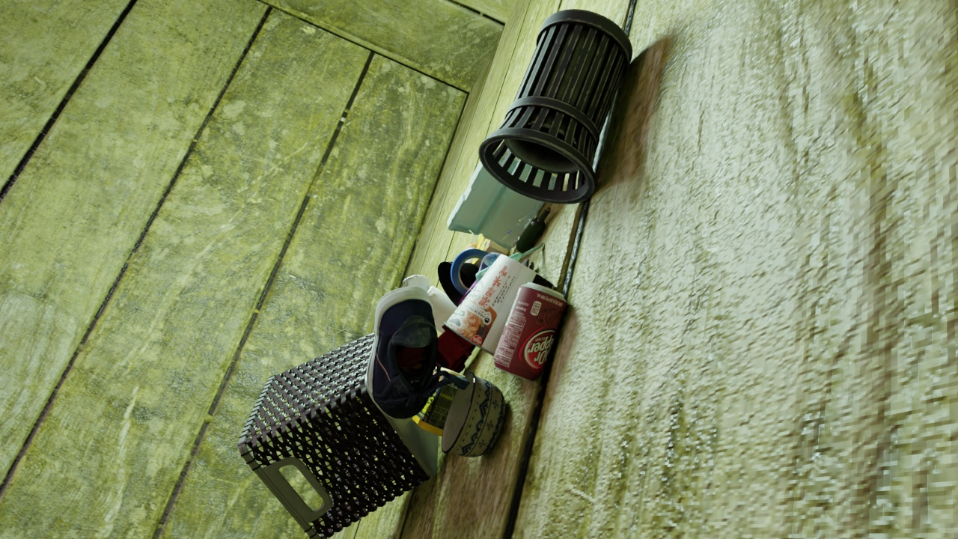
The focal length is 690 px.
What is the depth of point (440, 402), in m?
1.11
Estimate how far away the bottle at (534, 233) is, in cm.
111.6
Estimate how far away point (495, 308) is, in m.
0.88
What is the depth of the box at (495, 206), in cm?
119.0
